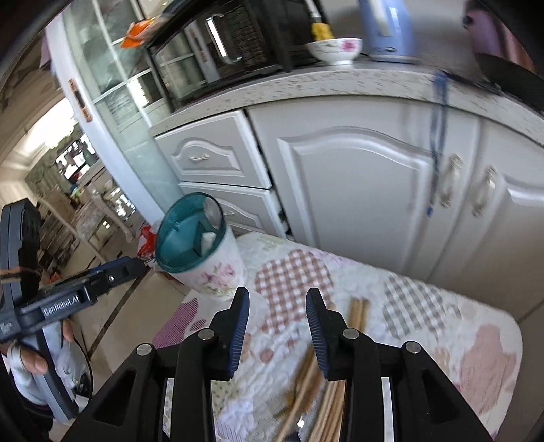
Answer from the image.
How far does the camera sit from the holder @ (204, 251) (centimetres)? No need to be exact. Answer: 26 cm.
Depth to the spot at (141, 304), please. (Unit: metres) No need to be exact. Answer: 1.09 m.
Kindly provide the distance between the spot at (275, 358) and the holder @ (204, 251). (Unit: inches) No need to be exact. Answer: 7 in.
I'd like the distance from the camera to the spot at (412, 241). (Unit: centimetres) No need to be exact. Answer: 40 cm.
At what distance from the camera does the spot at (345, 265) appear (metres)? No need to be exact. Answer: 0.31 m.
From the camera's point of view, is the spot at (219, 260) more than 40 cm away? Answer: No.
